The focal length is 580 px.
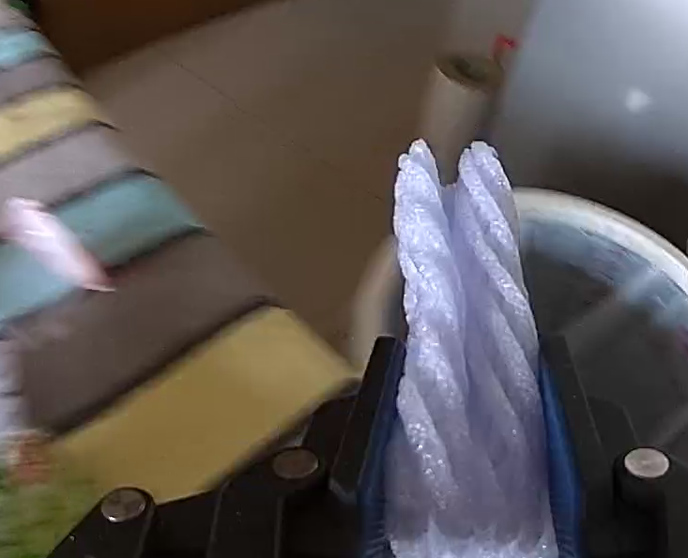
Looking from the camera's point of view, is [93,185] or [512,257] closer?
[512,257]

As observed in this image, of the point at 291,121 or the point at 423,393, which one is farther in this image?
the point at 291,121

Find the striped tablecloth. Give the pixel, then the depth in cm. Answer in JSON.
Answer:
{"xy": [35, 159], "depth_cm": 26.8}

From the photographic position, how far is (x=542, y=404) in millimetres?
103

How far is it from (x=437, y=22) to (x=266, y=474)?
5.646 feet

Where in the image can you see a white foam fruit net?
[465, 356]

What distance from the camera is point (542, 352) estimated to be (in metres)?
0.110

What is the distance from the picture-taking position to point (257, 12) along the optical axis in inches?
57.56

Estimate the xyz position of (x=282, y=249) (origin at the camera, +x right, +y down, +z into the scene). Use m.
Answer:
(-0.100, -0.046, 0.944)

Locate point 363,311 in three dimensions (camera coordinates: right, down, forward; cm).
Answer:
(1.0, 1.6, 28.6)

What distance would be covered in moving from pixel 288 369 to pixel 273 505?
5.62 inches

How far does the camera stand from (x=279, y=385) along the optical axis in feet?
0.693

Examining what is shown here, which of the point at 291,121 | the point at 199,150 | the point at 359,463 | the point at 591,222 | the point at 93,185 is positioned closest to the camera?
the point at 359,463

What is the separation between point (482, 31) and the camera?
1.597 meters

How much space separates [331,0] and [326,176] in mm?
807

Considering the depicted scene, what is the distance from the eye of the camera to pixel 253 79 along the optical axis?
1244 millimetres

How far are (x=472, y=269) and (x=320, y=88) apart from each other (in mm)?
1208

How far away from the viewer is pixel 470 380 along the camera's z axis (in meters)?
0.106

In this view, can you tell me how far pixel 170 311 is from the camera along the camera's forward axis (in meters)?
0.226
